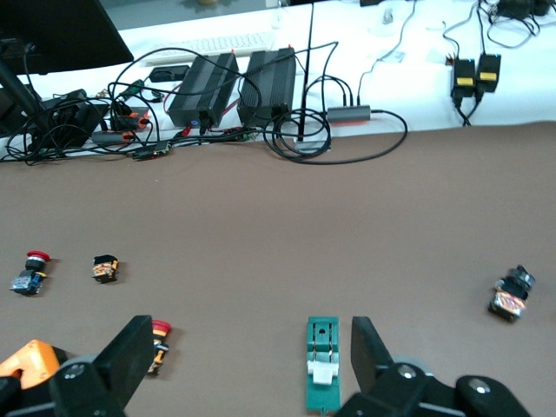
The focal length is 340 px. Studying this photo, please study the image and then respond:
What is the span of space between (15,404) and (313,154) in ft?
2.140

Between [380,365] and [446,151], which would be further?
[446,151]

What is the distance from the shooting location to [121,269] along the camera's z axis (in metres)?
0.626

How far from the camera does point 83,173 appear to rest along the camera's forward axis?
81.6 cm

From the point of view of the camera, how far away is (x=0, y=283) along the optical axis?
2.154 feet

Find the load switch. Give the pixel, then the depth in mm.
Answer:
(326, 361), 439 mm

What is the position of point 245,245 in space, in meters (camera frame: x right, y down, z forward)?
(-0.063, 0.060, 0.612)

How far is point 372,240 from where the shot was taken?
57.4cm

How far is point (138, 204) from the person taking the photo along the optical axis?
2.356ft

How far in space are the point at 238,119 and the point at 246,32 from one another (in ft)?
1.516

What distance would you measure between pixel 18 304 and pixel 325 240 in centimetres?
57.9

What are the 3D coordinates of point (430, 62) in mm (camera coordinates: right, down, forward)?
(383, -384, 853)

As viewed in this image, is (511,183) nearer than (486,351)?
No

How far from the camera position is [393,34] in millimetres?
953

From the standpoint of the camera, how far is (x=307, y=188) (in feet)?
2.185

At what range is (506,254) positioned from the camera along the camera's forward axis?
1.698ft

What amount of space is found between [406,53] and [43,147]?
0.991 m

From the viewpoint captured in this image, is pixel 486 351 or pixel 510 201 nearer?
pixel 486 351
